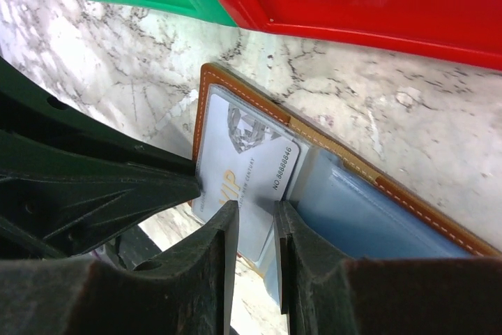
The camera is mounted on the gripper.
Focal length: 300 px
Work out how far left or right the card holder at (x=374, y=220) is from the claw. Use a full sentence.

The off-center distance of the card holder at (x=374, y=220) from the gripper centerline is 4.7cm right.

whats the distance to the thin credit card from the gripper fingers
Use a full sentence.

The distance separating the thin credit card from the fingertips is 2.7cm.

